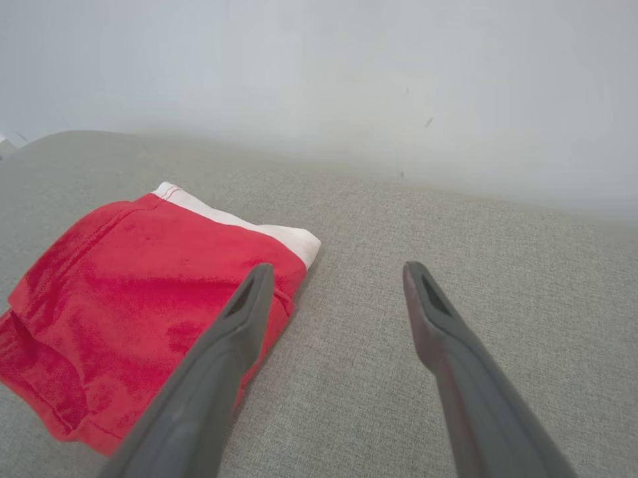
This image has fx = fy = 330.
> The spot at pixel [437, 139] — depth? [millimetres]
437 millimetres
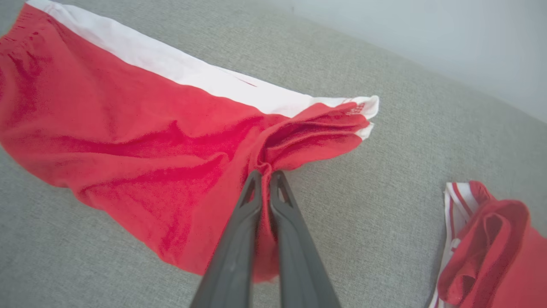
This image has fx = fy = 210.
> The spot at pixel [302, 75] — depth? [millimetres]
227 millimetres
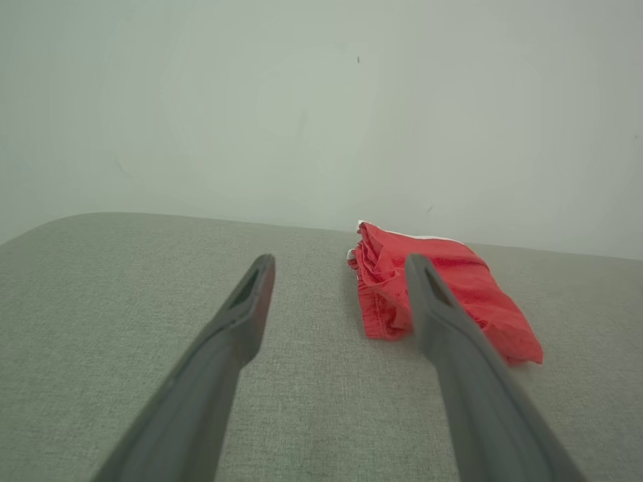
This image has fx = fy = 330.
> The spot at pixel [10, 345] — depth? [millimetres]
244 millimetres
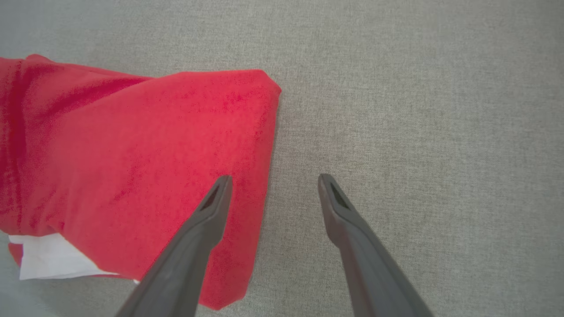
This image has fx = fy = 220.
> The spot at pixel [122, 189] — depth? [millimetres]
138 millimetres
